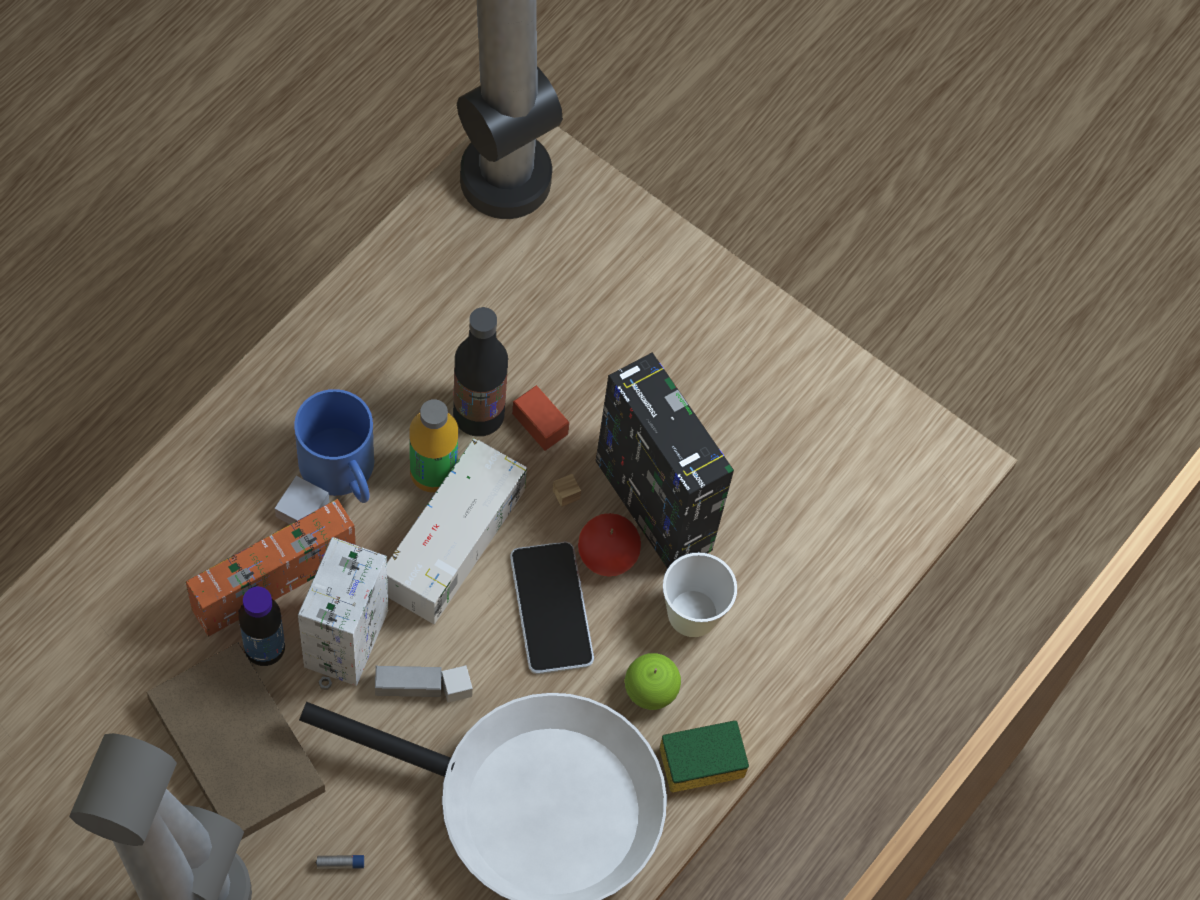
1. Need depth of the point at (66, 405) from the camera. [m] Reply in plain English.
Close to 3.66 meters.
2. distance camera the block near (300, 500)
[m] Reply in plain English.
2.82 meters or so.
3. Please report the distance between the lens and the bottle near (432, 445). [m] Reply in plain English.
About 2.75 meters.
